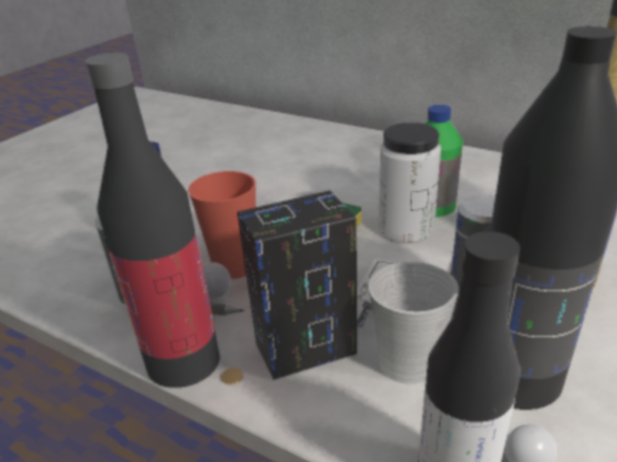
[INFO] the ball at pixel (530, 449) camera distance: 44.1 centimeters
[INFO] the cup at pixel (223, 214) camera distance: 66.6 centimeters
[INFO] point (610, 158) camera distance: 40.2 centimeters
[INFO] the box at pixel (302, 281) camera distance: 52.3 centimeters
